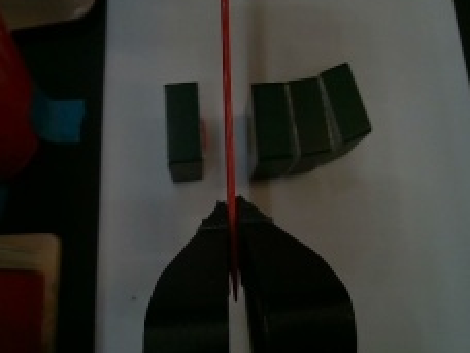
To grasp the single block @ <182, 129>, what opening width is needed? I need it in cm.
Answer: 1.7 cm
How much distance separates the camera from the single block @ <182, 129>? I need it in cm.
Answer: 17.4 cm
